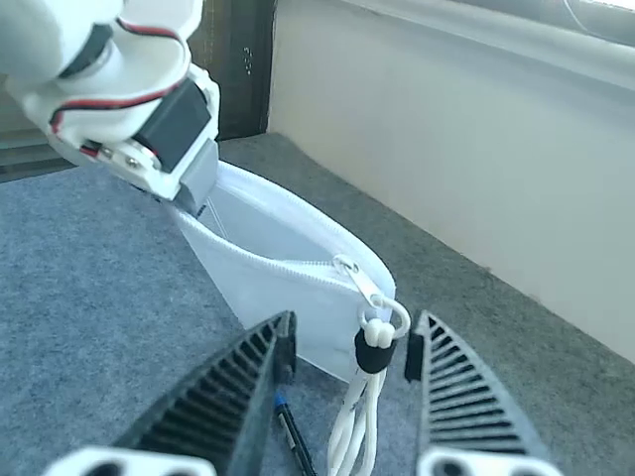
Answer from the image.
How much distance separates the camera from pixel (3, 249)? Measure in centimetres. Somewhere near 45 centimetres.
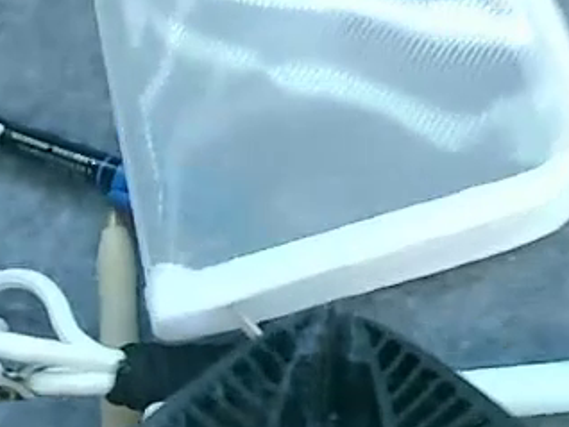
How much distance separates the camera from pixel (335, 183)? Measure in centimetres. Somewhere near 24 centimetres.
